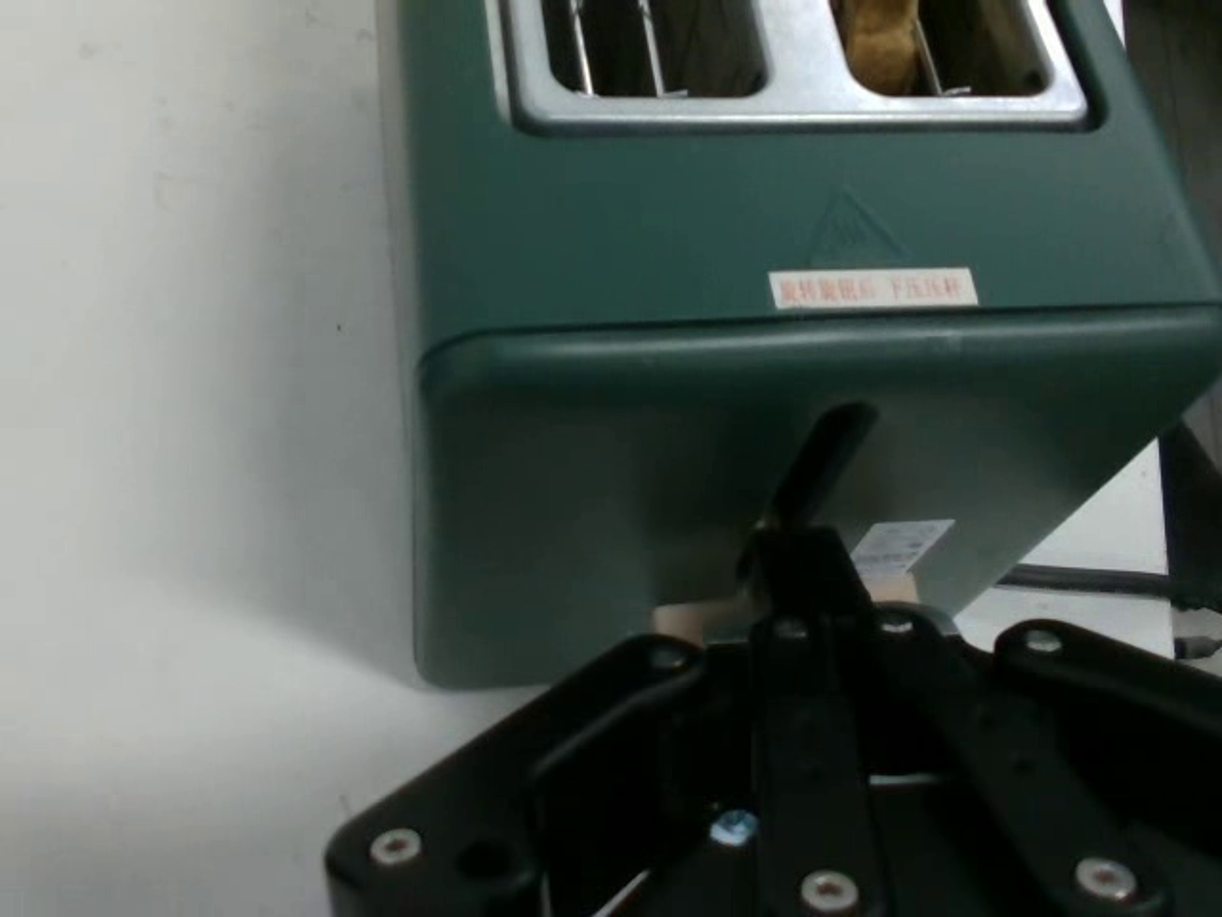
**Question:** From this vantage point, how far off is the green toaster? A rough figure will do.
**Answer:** 16 centimeters

